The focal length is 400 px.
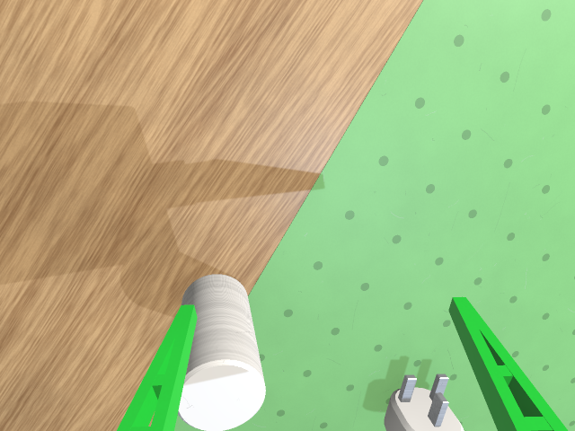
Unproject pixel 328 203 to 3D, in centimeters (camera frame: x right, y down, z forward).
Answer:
(2.1, -0.6, 20.8)

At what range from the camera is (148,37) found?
6.55 inches

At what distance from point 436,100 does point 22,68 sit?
0.604ft

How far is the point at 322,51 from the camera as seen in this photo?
182mm

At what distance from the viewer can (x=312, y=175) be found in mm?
202

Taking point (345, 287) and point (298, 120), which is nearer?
point (298, 120)

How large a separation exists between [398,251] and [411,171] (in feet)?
0.152

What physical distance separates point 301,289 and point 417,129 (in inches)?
4.11

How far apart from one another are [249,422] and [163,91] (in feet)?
0.656

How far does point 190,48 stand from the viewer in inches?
6.73

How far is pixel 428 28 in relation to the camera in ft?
0.613

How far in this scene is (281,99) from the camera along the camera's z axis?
18.6 centimetres

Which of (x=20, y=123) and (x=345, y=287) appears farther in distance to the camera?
(x=345, y=287)

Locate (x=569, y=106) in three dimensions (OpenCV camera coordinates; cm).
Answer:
(15.1, -5.9, 21.6)

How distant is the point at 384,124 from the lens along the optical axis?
19.9cm

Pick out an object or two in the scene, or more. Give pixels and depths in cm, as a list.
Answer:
- cylinder [221, 357]: 14.9 cm
- plug [419, 408]: 24.7 cm

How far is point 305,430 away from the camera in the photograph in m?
0.262
